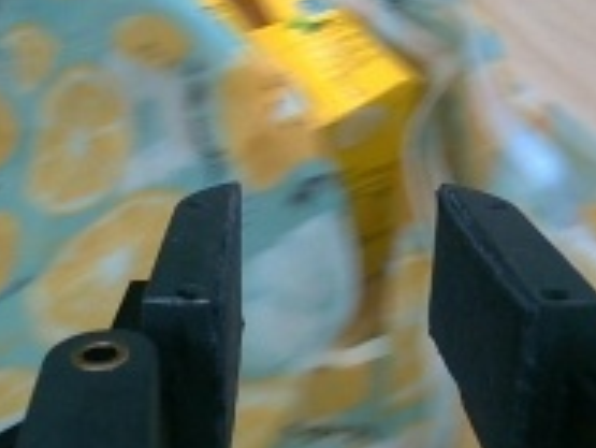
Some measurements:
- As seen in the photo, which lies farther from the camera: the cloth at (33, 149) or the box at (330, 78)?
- The more distant is the cloth.
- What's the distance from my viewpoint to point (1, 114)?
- Close to 9.0 inches.
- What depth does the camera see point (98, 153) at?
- 8.4 inches or so.
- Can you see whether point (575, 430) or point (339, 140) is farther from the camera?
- Point (339, 140) is deeper.
